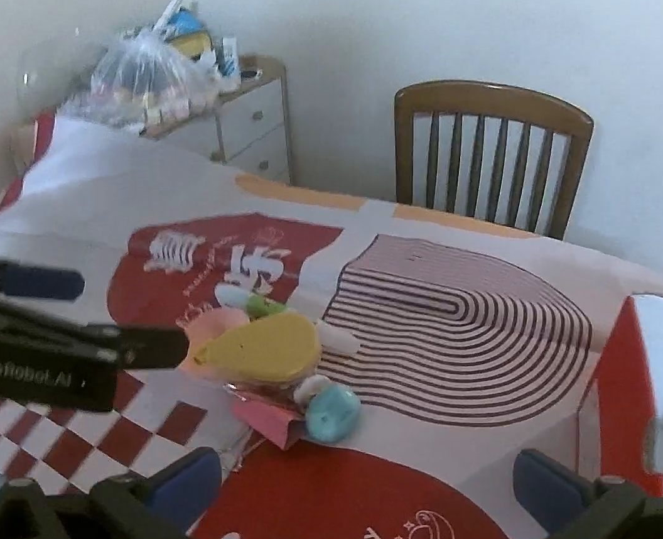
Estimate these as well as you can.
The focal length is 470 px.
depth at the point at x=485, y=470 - 25.8cm
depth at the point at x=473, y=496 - 24.4cm
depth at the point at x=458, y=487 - 25.0cm
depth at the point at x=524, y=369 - 32.1cm
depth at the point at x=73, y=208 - 60.9cm
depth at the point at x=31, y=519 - 6.3cm
